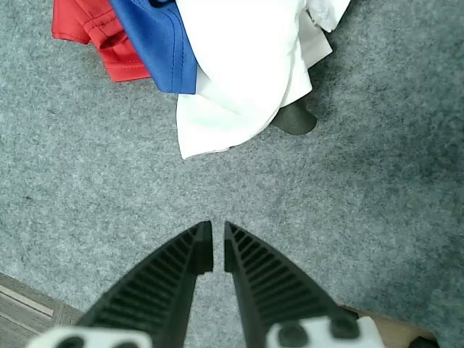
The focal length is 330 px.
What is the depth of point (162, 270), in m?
0.102
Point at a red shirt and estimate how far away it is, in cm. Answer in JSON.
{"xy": [98, 33], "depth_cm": 23.0}
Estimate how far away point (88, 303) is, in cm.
28.6
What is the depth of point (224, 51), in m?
0.181
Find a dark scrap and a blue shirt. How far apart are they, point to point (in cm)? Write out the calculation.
Dark scrap: pixel (293, 120), depth ≈ 18.9 cm
Blue shirt: pixel (156, 44), depth ≈ 21.0 cm
Offset across the image ≈ 9.9 cm
Depth offset = 21.0 - 18.9 = 2.1 cm
Straight-line distance = √(offset across the image² + depth offset²) = √(9.9² + 2.1²) = 10.1 cm
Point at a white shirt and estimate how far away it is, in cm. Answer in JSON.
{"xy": [247, 66], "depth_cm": 17.8}
